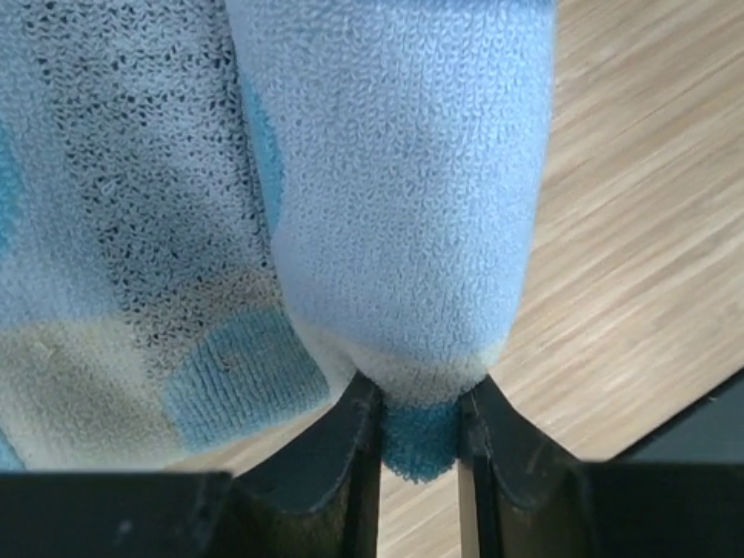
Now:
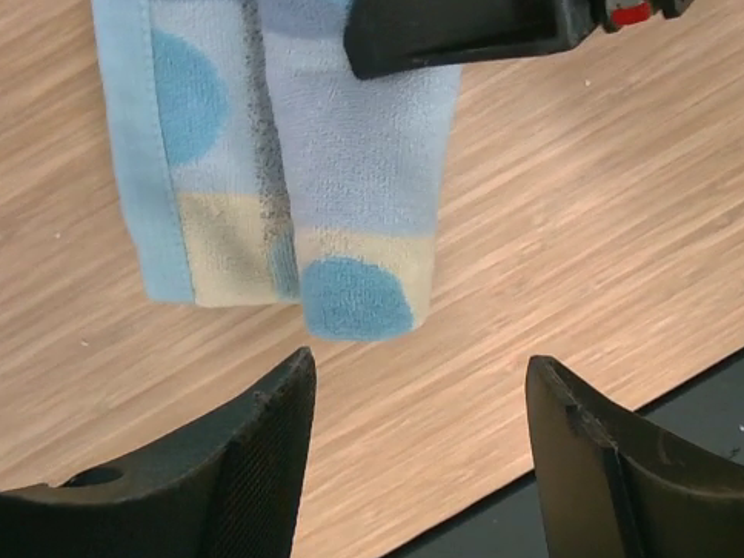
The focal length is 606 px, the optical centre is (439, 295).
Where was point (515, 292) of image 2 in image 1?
hidden
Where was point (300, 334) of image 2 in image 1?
hidden
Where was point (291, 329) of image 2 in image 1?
hidden
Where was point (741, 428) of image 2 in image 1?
hidden
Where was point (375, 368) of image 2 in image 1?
hidden
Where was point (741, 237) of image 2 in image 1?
[724, 265]
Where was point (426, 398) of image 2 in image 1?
hidden
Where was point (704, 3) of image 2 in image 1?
out of view
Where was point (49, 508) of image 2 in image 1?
on the gripper
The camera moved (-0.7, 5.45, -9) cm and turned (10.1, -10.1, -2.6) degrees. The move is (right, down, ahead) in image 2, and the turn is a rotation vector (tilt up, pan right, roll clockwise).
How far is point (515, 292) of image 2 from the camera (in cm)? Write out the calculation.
Same point in image 1: hidden, so can't triangulate
Depth: about 25.7 cm
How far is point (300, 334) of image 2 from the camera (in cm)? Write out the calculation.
Same point in image 1: hidden, so can't triangulate
Depth: about 24.6 cm
